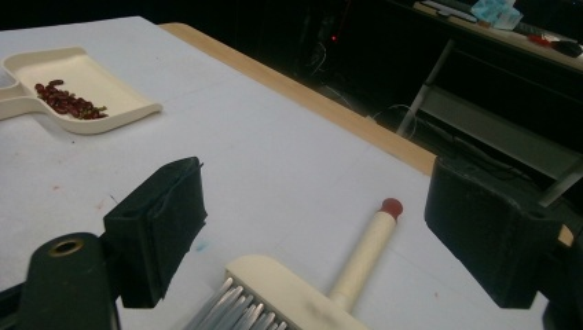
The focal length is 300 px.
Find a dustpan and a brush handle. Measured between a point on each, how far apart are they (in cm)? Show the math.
Dustpan: at (65, 65), depth ~ 40.1 cm
Brush handle: at (355, 274), depth ~ 24.0 cm
Gap across the image ~ 42.1 cm
Depth gap = 40.1 - 24.0 = 16.1 cm
Straight-line distance = sqrt(gap across the image**2 + depth gap**2) = sqrt(42.1**2 + 16.1**2) = 45.1 cm
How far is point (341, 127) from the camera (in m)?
0.473
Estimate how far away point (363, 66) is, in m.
1.859
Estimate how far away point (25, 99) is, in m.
0.308
